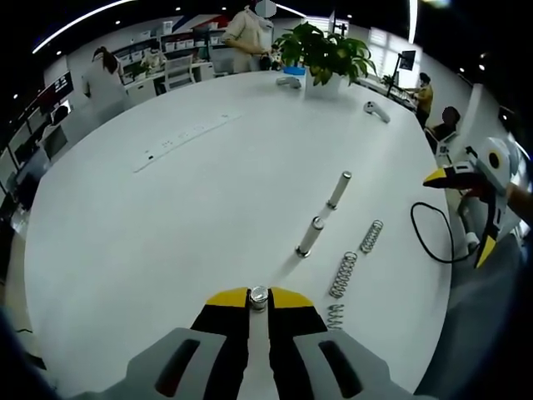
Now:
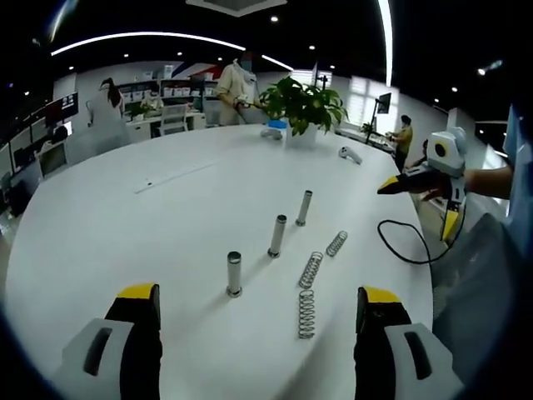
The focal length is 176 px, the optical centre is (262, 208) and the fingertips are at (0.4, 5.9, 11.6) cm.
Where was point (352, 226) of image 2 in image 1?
[386, 209]
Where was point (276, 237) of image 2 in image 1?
[308, 237]
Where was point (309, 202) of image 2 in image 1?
[345, 186]
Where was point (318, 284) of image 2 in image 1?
[350, 291]
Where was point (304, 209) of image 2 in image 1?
[338, 193]
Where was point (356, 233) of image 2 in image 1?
[391, 220]
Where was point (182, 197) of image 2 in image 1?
[190, 171]
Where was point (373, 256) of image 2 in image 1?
[406, 252]
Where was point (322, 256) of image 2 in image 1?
[356, 255]
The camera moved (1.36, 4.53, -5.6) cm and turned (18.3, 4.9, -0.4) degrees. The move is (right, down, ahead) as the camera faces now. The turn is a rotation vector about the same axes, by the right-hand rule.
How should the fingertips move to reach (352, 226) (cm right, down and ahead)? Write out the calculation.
Same point in image 1: (386, 209)
Lens distortion: significant, but it mostly cancels in the depth
Without the rotation = (386, 209) rotated by (-18.3, -4.9, 0.4) degrees = (370, 266)
Shift in y = 266 - 226 = 40 px
Pixels from centre = 266 - 208 = 58 px
Depth = (focal length * move down - pixels from centre * move ahead) / shift = (176 * 4.53 - 58 * (-5.6)) / 40 = (797.28 - (-324.8)) / 40 = 1122.08 / 40 = 28.1 cm
Right of the camera: about 16.1 cm
Down from the camera: about 3.2 cm
From the fingertips = (right, down, depth) - fingertips = (16.1, 3.2, 28.1) - (0.4, 5.9, 11.6) = (15.7, -2.7, 16.5) cm
Is that point where the fingertips would close? no
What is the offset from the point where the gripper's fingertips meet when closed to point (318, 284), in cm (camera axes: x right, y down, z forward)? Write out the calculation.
Same point in image 1: (350, 291)
Lens distortion: too large to triangulate
Depth: about 18.4 cm
Right of the camera: about 6.6 cm
Down from the camera: about 8.9 cm
From the fingertips = (right, down, depth) - fingertips = (6.6, 8.9, 18.4) - (0.4, 5.9, 11.6) = (6.2, 3.0, 6.8) cm
Is that point where the fingertips would close? no
